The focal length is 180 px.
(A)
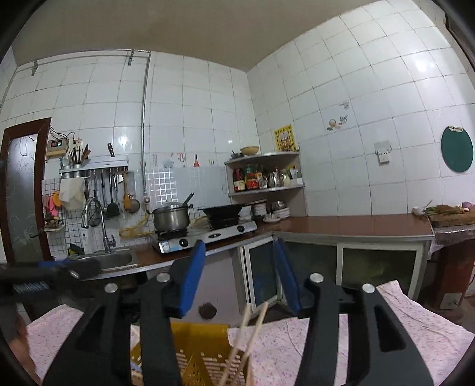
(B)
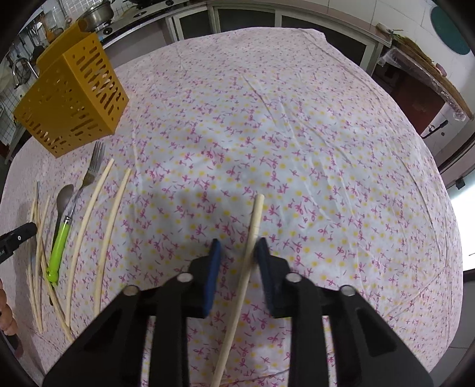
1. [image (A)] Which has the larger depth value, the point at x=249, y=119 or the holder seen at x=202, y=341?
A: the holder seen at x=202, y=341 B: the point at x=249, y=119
B: the point at x=249, y=119
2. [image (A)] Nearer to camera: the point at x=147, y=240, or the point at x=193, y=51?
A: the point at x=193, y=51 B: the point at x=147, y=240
B: the point at x=147, y=240
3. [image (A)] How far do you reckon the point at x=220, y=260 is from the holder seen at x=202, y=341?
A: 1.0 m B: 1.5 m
A: 1.0 m
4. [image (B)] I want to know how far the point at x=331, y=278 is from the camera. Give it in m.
0.1 m
